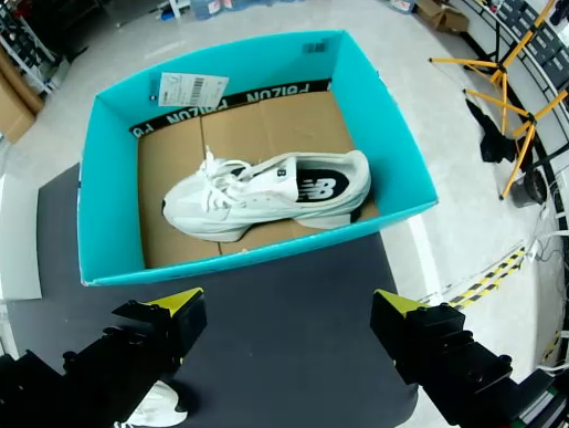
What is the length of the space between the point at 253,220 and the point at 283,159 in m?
0.08

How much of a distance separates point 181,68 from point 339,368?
0.52 meters

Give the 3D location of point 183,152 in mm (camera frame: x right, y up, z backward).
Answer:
(-179, 109, -379)

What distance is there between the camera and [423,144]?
123.9cm

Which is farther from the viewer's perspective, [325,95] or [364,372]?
[325,95]

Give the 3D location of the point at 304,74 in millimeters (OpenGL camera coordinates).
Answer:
(33, 239, -351)

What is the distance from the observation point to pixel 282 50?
0.943 feet

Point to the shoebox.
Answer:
[256,250]

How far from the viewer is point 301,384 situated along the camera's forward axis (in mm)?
298

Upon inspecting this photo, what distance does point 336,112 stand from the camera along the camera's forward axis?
392mm

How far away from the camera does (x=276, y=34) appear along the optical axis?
0.841 ft

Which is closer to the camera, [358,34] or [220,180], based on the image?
[220,180]

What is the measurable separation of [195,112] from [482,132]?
198.1cm

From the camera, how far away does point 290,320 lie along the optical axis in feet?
1.06

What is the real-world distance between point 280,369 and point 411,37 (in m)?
2.58

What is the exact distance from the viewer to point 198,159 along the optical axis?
1.233ft

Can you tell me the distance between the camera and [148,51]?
60.64 inches

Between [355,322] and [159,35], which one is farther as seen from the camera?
[159,35]
